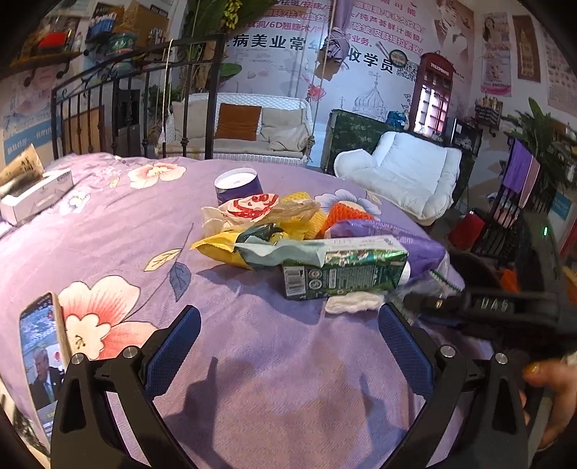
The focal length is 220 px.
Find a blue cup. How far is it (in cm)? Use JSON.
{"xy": [239, 183], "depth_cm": 28.9}
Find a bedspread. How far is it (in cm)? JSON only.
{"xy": [277, 383], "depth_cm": 13.4}
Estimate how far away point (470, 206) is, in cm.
203.0
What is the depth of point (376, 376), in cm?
14.4
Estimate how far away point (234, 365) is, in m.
0.142
